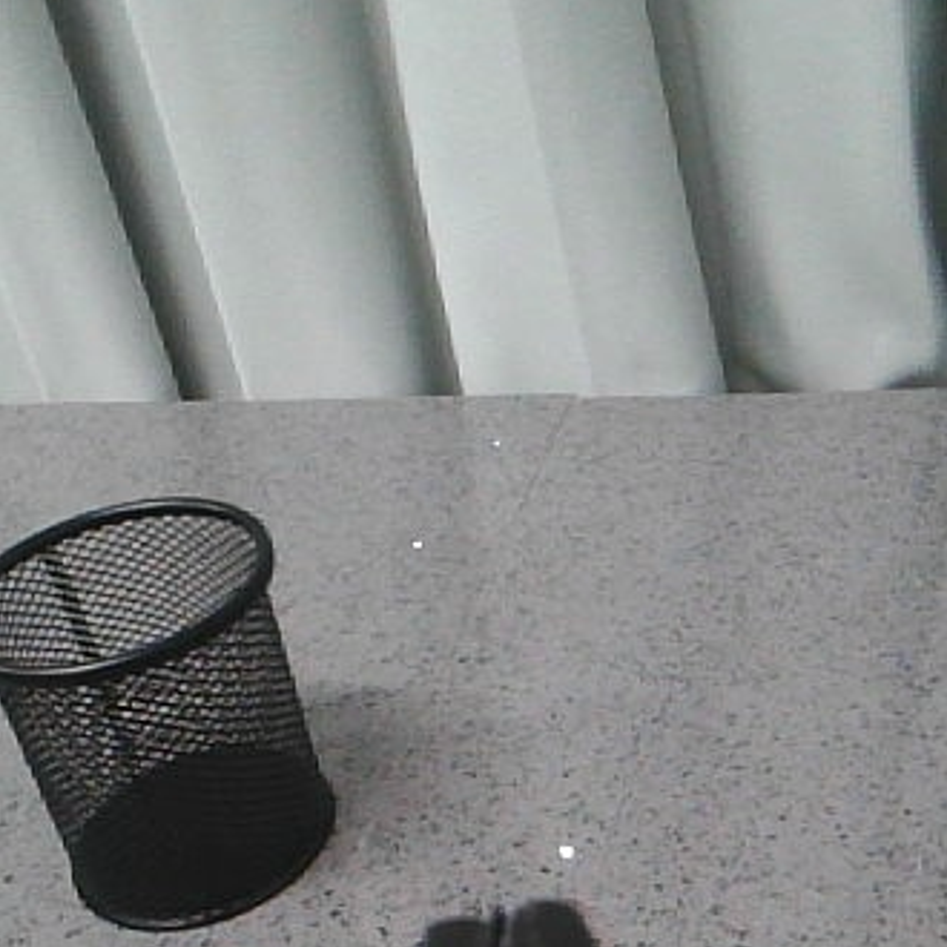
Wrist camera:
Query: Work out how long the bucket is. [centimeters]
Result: 12.6
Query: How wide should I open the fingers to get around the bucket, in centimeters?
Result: 7.5
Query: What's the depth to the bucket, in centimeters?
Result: 36.2
